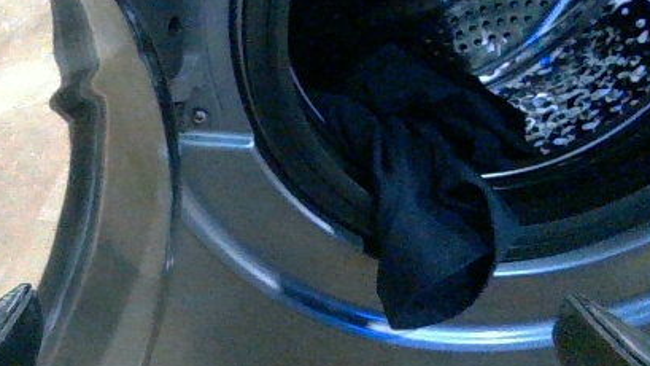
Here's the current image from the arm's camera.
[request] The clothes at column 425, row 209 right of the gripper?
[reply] yes
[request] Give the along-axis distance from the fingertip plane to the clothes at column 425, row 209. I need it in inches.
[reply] Counting only the direction the gripper points, the clothes at column 425, row 209 is ahead of the jaw tips by 11.9 inches.
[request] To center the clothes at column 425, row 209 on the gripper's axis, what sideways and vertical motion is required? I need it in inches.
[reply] In the tool frame, pointing the fingers straight at the clothes at column 425, row 209 calls for a shift of 4.9 inches right and 6.5 inches down.
